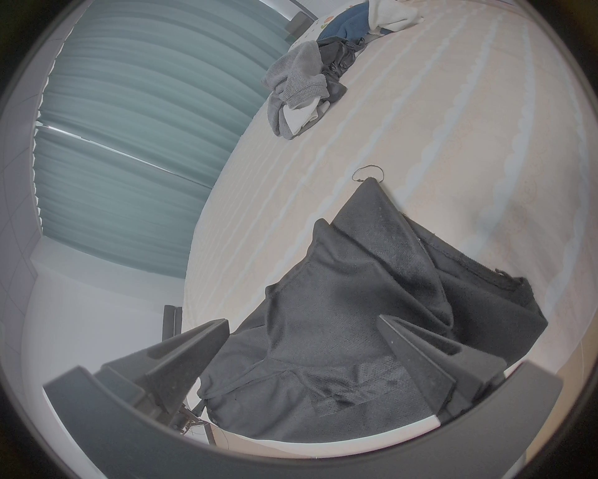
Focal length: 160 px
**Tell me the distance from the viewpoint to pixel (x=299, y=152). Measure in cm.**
~30 cm

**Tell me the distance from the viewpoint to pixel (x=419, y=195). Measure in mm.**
~122 mm

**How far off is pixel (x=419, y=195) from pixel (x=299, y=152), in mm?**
~247 mm

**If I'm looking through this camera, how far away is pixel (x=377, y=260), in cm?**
~13 cm

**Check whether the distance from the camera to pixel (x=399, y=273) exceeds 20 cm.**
no

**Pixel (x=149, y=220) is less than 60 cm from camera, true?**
no

